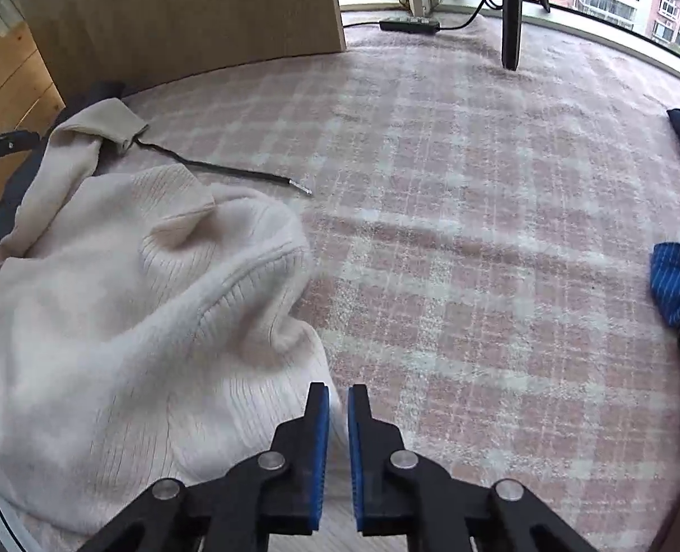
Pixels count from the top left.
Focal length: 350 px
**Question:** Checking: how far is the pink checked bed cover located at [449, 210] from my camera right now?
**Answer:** 20.1 cm.

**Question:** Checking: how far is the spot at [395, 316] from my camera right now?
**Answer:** 17.9 cm.

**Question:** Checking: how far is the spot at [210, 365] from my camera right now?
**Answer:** 15.9 cm.

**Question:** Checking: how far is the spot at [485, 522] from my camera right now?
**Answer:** 5.5 cm.

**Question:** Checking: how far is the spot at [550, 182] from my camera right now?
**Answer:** 19.6 cm.

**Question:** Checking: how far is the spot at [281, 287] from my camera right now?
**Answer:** 16.6 cm.

